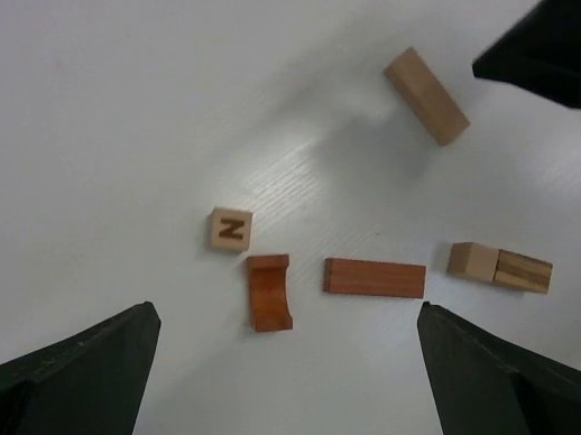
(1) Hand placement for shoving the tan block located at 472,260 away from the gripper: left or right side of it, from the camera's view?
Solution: left
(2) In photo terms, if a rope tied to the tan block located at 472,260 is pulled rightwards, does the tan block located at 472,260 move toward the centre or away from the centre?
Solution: away from the centre
